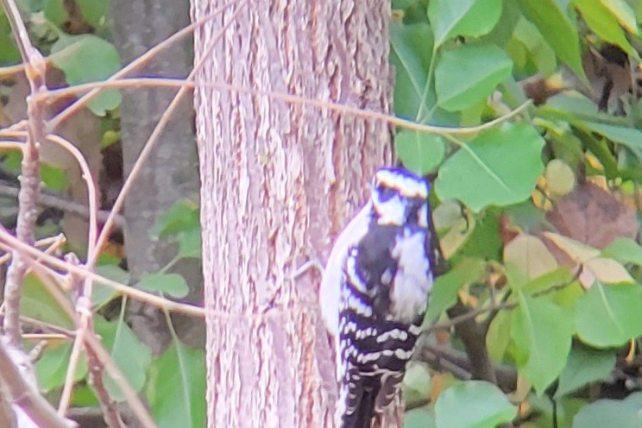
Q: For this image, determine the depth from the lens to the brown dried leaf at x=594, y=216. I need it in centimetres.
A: 115.7 cm
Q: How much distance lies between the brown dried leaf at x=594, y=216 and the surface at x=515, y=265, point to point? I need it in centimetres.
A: 9.1 cm
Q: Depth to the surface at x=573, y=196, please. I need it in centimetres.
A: 119.0 cm
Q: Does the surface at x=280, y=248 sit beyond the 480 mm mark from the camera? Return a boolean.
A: True
